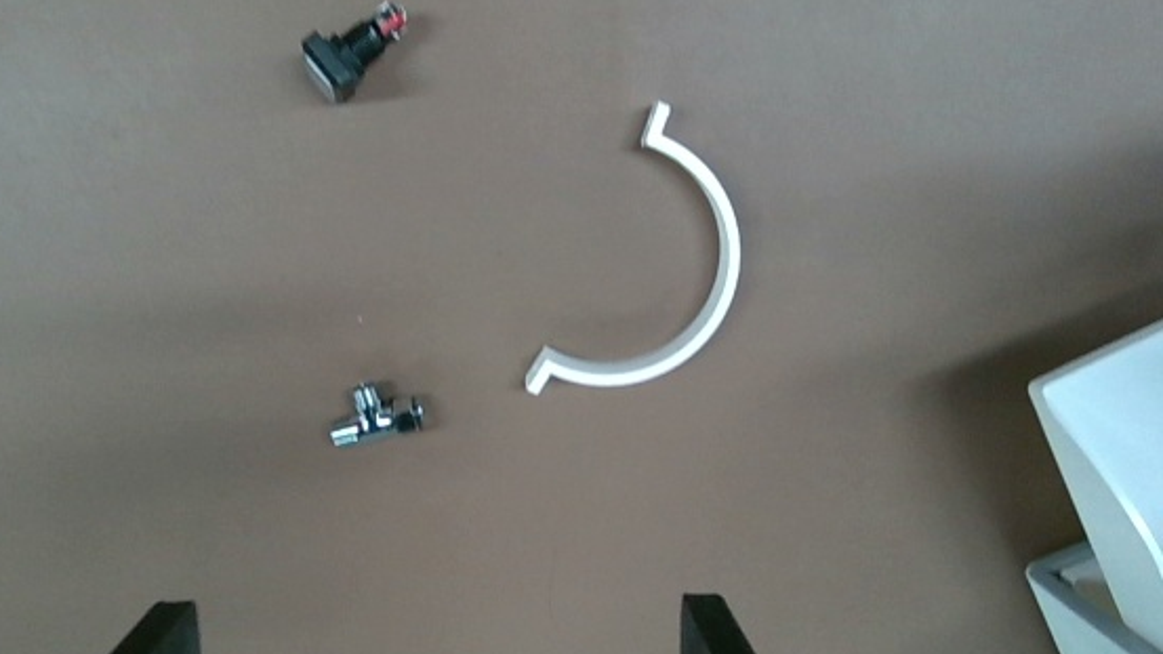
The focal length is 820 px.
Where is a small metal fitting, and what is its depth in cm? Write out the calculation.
Pixel: (379, 415)
Edge pixels: (368, 384), (380, 438)
Size in pixels = √((380 − 368)² + (438 − 384)²) = 55 px
True size ≈ 3.6 cm
Distance = focal length × true size ÷ size in pixels = 820 × 3.6 ÷ 55 = 53.7 cm
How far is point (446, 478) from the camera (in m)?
0.550
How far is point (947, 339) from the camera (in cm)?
52.5
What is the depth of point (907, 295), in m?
0.520
